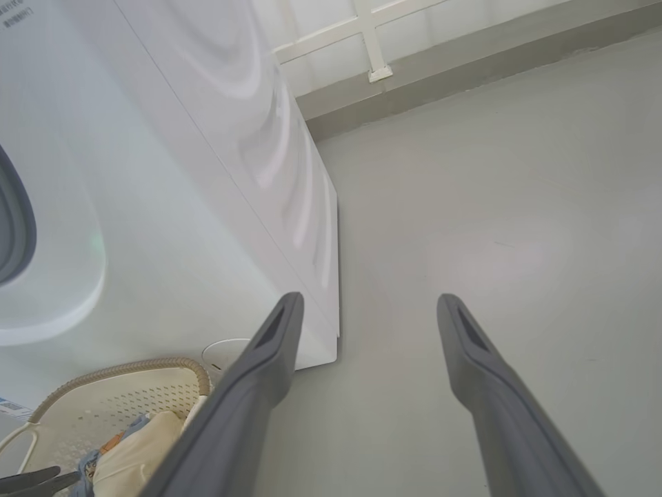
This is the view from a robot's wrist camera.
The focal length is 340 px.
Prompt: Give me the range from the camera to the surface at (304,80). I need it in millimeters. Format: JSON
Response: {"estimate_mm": 1168}

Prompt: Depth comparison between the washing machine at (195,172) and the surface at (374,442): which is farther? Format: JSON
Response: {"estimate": "surface at (374,442)"}

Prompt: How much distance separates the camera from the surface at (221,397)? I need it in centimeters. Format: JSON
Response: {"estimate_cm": 7.1}

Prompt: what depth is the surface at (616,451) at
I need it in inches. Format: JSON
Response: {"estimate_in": 11.5}

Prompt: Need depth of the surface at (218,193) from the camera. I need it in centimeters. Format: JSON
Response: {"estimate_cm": 30.6}

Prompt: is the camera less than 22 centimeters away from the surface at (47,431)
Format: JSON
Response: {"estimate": false}

